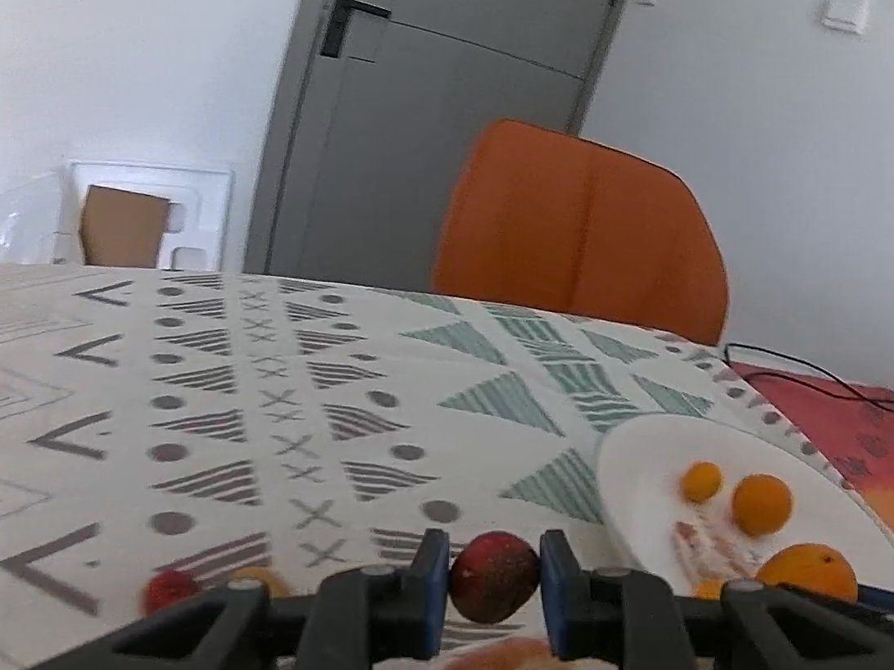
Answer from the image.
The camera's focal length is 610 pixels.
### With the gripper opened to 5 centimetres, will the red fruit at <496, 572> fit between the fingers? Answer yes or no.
yes

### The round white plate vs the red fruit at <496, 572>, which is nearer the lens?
That would be the red fruit.

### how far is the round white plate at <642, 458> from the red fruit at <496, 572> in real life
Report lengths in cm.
Somewhere around 22 centimetres.

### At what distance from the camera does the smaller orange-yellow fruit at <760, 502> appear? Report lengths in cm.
The smaller orange-yellow fruit at <760, 502> sits about 33 centimetres away.

